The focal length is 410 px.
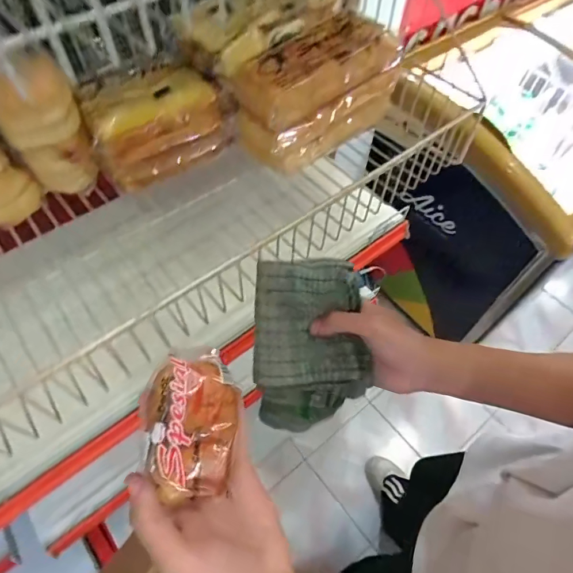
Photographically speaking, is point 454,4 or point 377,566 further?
point 454,4

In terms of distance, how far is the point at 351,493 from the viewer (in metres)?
1.237

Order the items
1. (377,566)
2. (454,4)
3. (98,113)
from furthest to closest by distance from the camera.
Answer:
(454,4) > (377,566) > (98,113)

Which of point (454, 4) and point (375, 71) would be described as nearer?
point (375, 71)

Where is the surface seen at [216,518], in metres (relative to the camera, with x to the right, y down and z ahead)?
(-0.049, 0.163, 0.287)

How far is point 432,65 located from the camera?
111.6 centimetres

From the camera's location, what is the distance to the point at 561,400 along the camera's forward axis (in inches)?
14.83

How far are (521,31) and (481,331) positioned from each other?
2.804 ft

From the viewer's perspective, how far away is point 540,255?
0.969 m

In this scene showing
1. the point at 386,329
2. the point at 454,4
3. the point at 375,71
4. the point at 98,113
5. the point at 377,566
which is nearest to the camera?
the point at 386,329

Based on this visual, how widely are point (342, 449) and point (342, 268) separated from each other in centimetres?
105.0

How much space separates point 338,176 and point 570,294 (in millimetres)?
1508

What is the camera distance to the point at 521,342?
5.519ft

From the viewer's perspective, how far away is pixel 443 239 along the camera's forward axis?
3.896 ft

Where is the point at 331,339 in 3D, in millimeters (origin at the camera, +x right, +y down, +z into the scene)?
(42, 49, 384)

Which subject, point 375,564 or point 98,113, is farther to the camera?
point 375,564

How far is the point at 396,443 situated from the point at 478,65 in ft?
3.808

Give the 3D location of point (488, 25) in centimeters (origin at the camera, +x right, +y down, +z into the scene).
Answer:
(57.1, -73.6, 115.4)

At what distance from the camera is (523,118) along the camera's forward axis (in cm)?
139.6

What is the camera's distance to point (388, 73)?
1.950 ft

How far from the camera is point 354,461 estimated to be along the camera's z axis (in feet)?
4.168

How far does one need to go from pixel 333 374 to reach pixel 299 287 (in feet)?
0.287

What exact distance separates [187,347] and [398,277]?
920 mm
